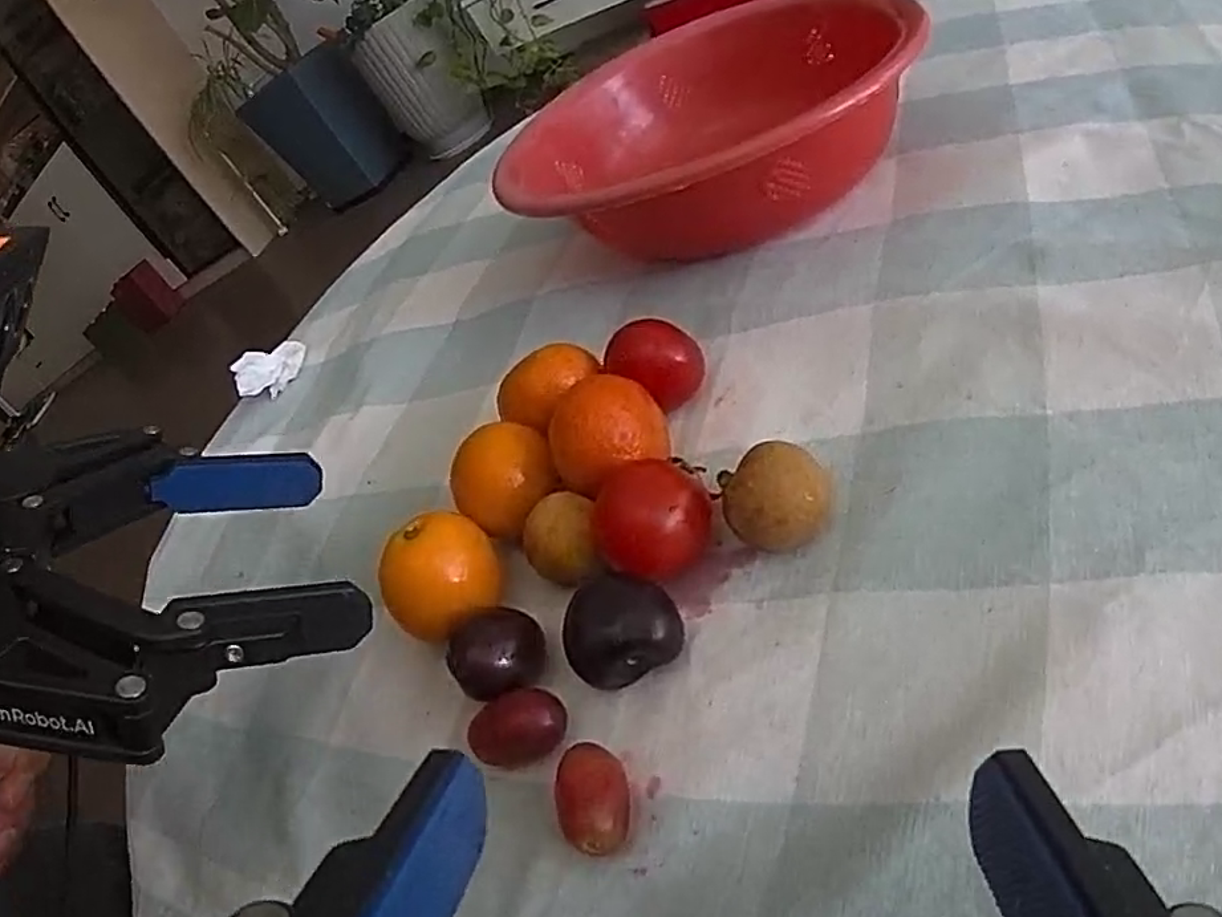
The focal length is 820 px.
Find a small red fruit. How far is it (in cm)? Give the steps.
Pixel: (649, 349)
Endpoints: (617, 331), (699, 388)
Span in pixels = √((699 - 617)² + (388 - 331)²) = 100 px
Actual span ≈ 3.2 cm
Depth = focal length × actual span / span in pixels = 820 × 3.2 / 100 = 26.2 cm
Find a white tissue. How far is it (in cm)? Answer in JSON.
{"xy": [258, 373], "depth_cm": 41.1}
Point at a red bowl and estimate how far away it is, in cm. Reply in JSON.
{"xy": [803, 128], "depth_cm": 23.6}
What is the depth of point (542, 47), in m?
1.841
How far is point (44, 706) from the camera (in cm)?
12.9
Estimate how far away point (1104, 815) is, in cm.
14.2
